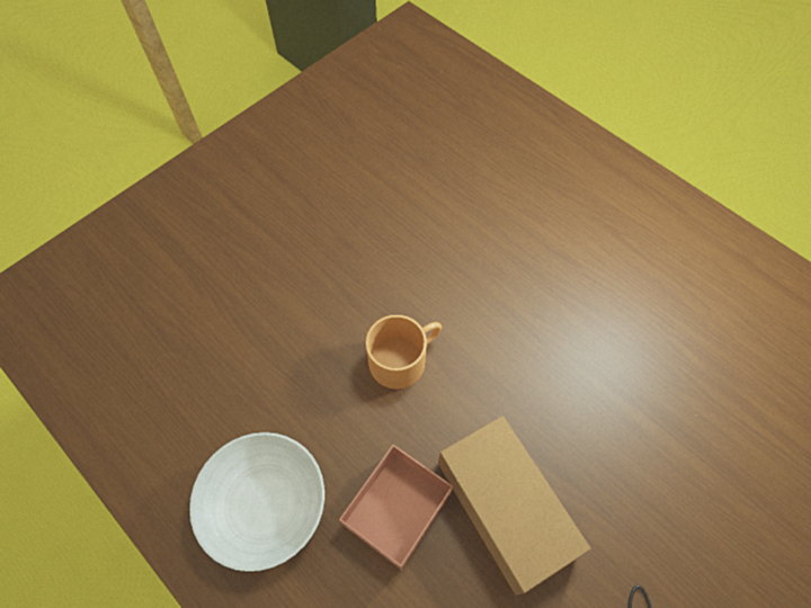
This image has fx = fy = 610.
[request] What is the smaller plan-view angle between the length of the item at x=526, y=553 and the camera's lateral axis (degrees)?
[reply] 60°
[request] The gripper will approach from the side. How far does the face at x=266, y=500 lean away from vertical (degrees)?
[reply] 90°
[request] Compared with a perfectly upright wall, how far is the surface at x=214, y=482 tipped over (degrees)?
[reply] 42°
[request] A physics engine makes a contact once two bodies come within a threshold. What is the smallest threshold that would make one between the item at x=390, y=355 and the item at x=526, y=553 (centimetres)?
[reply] 12.7 cm
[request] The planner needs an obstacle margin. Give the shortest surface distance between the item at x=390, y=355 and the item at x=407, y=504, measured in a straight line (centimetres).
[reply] 10.1 cm
